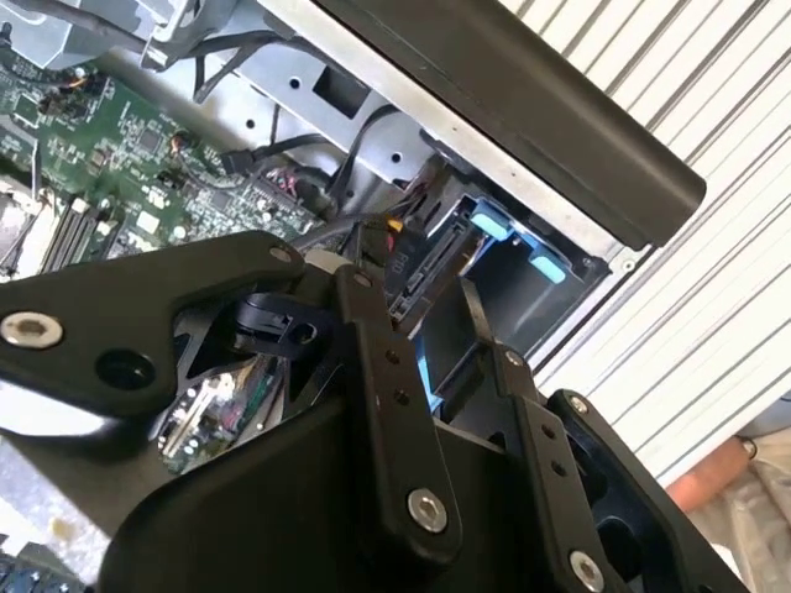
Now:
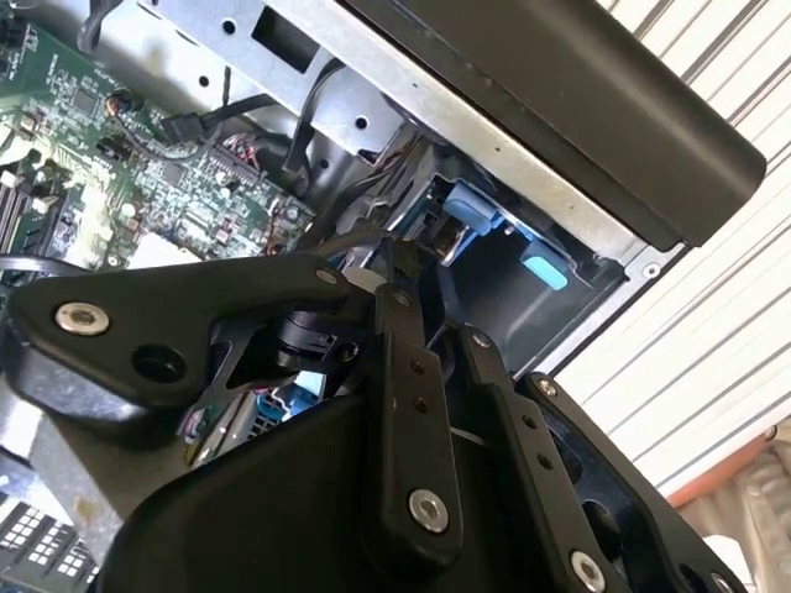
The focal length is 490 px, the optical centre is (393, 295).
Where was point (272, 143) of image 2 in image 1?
[309, 175]
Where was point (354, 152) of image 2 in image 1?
[389, 181]
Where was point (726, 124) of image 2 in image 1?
[673, 155]
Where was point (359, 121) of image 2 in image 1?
[394, 156]
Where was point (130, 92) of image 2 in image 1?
[189, 132]
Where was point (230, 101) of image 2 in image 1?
[277, 140]
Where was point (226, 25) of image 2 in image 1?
[293, 82]
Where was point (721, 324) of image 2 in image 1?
[693, 334]
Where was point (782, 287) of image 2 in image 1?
[743, 300]
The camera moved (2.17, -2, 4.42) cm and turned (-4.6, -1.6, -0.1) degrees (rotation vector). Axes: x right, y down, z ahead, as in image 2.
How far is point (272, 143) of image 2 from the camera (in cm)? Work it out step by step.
Match in image 1: (309, 175)
Lens distortion: small
With the camera's turn undone = (309, 175) rotated by (4.6, 1.6, 0.1) degrees = (321, 133)
Shift in x = 321 − 272 = 49 px
Pixels from centre = 321 − 393 = -72 px
Depth = (focal length × move right − pixels from centre × move ahead) / shift = (490 × 2.17 − (-72) × 4.42) / 49 = (1063.3 − (-318.24)) / 49 = 1381.54 / 49 = 28.2 cm
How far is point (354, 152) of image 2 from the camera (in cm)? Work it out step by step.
Match in image 1: (389, 181)
Lens distortion: small
With the camera's turn undone = (389, 181) rotated by (4.6, 1.6, 0.1) degrees = (403, 139)
Shift in x = 403 − 354 = 49 px
Pixels from centre = 403 − 393 = 10 px
Depth = (focal length × move right − pixels from centre × move ahead) / shift = (490 × 2.17 − 10 × 4.42) / 49 = (1063.3 − 44.2) / 49 = 1019.1 / 49 = 20.8 cm
